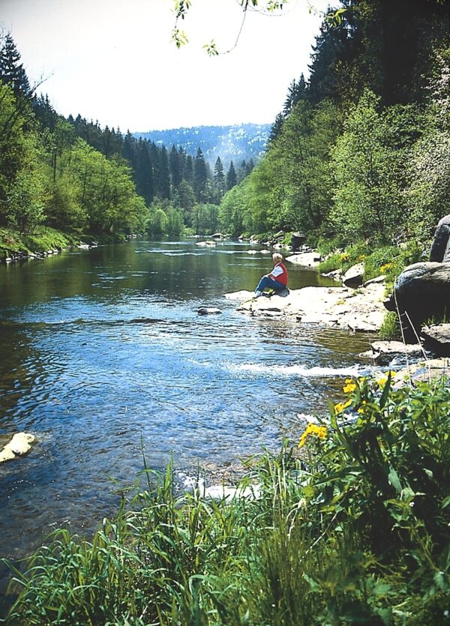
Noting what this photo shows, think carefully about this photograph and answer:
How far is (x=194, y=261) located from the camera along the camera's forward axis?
4019 centimetres

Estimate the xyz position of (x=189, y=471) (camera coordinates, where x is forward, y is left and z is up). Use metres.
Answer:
(6.27, 0.45, -2.03)

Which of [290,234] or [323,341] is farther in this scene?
[290,234]

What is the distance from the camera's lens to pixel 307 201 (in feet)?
154

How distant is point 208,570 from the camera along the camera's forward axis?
3.42 meters

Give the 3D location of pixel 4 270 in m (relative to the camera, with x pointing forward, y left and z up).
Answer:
(29.72, 13.35, 2.58)

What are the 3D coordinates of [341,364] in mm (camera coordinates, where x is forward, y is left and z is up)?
(11086, -2629, -1167)

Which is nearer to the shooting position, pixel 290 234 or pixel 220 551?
pixel 220 551

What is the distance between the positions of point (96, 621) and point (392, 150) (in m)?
28.1

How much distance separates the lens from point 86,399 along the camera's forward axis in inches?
356

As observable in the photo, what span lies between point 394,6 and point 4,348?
3759cm

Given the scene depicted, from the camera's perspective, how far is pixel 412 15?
36156 millimetres

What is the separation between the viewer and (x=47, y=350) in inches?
489

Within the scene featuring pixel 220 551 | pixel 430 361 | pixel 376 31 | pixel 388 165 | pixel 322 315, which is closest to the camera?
pixel 220 551

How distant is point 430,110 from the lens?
25.8m

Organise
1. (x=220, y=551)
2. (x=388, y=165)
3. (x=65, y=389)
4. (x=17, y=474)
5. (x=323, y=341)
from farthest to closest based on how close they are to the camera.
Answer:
(x=388, y=165) → (x=323, y=341) → (x=65, y=389) → (x=17, y=474) → (x=220, y=551)

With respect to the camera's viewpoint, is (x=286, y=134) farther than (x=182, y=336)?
Yes

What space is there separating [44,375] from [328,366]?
6.14 meters

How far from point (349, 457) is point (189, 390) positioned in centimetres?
656

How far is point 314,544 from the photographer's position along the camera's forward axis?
9.73 ft

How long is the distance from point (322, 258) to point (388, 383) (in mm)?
34153

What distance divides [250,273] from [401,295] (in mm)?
18351

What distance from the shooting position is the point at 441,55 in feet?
80.5
